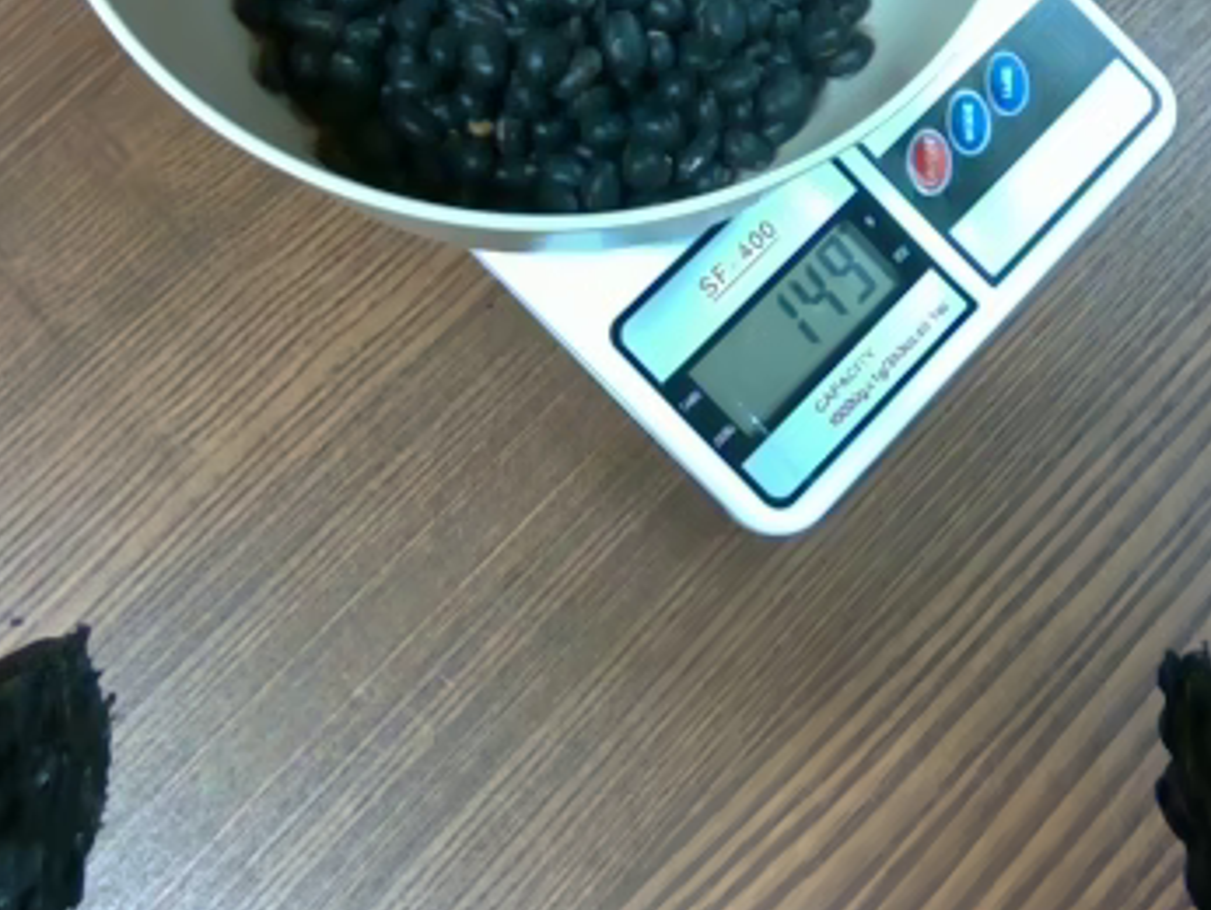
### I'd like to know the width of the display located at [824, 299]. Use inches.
0.9in.

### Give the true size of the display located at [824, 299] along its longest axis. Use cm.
5.0cm.

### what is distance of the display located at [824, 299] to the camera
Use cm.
25.8cm.

